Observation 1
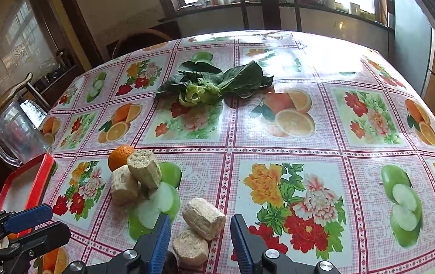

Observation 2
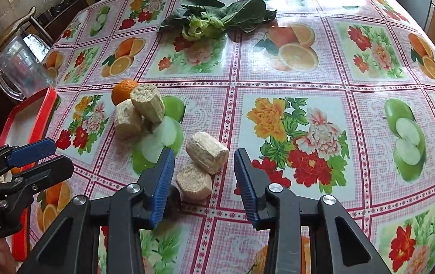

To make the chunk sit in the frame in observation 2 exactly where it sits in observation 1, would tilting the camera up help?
Yes

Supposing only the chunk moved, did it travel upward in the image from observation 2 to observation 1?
No

